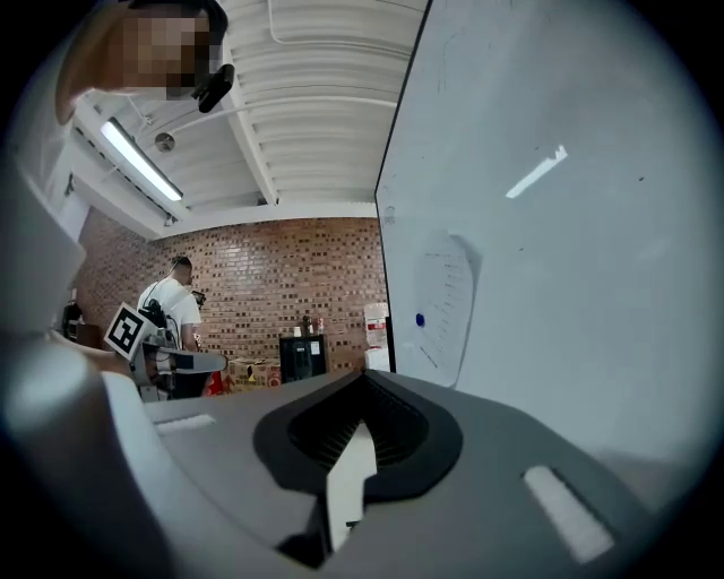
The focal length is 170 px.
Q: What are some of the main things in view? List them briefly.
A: whiteboard, sheet of paper, brick wall, ceiling light, people, cardboard boxes, gripper
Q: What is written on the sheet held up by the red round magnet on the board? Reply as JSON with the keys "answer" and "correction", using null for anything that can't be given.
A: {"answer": null, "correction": "The round spot on the sheet is blue, not red, and the writing is too faint to read."}
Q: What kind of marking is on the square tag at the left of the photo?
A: a black-and-white fiducial marker pattern
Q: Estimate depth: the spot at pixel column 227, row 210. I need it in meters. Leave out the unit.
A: 1.78
